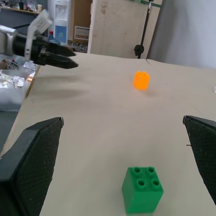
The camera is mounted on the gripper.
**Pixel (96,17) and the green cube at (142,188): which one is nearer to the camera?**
green cube at (142,188)

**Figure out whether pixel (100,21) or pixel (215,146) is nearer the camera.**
pixel (215,146)

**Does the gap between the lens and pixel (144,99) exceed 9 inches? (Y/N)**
Y.

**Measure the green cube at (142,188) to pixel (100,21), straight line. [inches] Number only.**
45

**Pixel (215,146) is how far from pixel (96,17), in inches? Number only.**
47

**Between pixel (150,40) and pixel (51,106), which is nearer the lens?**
pixel (51,106)

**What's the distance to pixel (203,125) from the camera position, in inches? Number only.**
3

